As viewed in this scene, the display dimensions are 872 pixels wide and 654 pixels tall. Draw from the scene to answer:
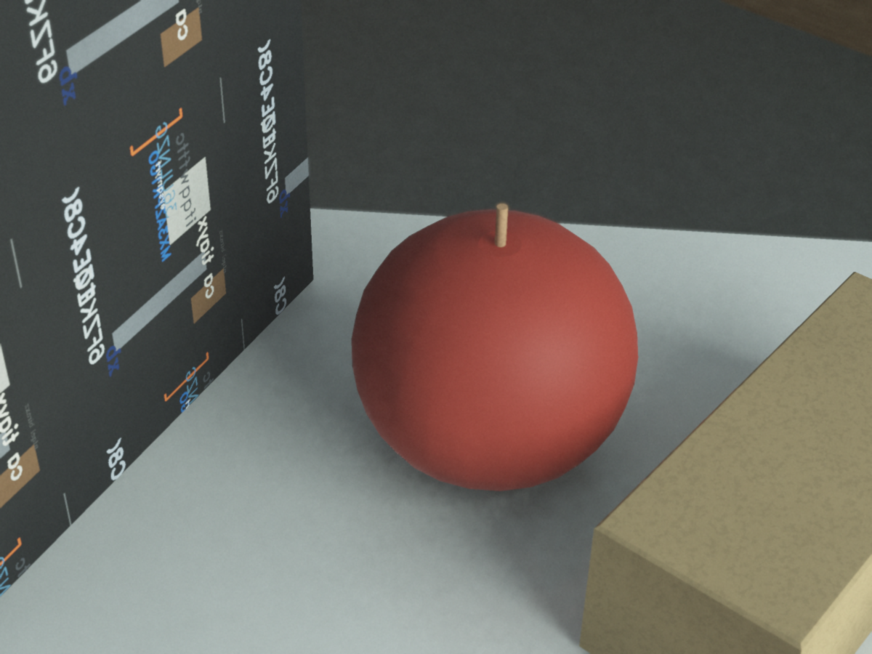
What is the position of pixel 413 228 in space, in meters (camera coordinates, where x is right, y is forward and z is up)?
(-0.007, 0.441, 0.030)

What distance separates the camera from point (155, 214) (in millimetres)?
336

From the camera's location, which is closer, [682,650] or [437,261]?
[682,650]

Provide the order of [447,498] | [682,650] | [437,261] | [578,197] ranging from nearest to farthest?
[682,650] → [437,261] → [447,498] → [578,197]

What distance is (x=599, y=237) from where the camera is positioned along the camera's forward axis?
0.438 m

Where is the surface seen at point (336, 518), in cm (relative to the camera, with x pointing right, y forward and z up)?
(-2.4, 35.0, -4.6)

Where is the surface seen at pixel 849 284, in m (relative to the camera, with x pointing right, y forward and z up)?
(0.101, 0.358, 0.010)

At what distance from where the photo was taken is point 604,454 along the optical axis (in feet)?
1.207

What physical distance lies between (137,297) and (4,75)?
0.077 meters

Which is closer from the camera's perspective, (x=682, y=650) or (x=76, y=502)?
(x=682, y=650)

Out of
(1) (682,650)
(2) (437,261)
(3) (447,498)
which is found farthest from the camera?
(3) (447,498)

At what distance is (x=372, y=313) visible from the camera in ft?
1.095

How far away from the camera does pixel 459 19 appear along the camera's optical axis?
3.713m

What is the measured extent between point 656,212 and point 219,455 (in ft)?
9.096

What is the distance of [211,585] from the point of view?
333 millimetres

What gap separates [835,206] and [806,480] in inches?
114.73

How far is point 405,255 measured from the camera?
33.6cm

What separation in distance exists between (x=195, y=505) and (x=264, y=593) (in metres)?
0.033

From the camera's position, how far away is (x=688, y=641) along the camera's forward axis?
0.295 meters

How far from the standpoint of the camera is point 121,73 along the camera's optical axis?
307 mm

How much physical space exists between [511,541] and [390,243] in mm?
121

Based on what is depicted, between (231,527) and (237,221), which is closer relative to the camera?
(231,527)

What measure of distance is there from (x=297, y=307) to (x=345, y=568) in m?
0.097
